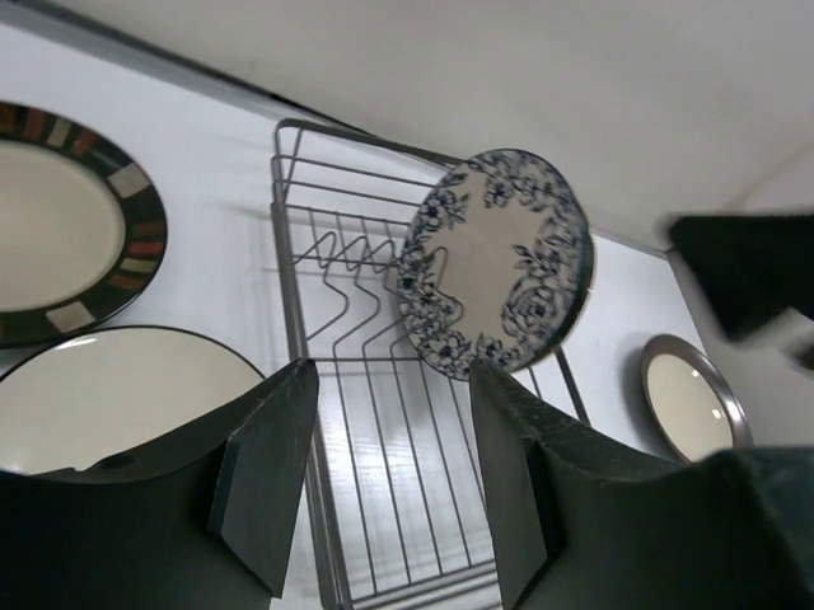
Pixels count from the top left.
How far should I advance the hand so its fingertips are level with the rack seen at (x=383, y=508)?
[a] 7.8 centimetres
[b] 5.3 centimetres
b
Find the left/right offset of the patterned-edge plate seen at (x=62, y=229) relative to the tips of the gripper.
[a] 27.2 centimetres left
[b] 27.2 centimetres right
a
Is the rack seen at (x=383, y=508) left or right of the gripper, and by how much, in cm?
1.7 centimetres left
Along the gripper's pointing direction, would the patterned-edge plate seen at (x=62, y=229) lie beyond a 14 centimetres advance?
[a] No
[b] Yes
b
